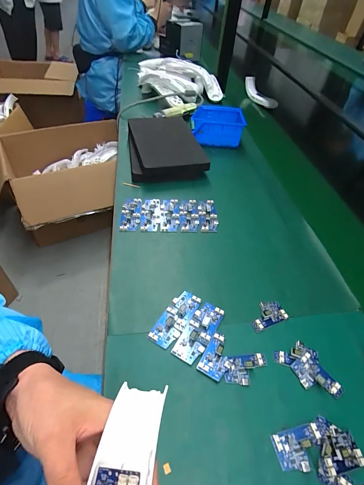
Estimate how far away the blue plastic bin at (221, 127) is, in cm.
73.6
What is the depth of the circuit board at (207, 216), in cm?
53.7
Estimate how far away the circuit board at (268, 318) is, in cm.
39.9
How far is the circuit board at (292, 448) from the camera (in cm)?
29.0
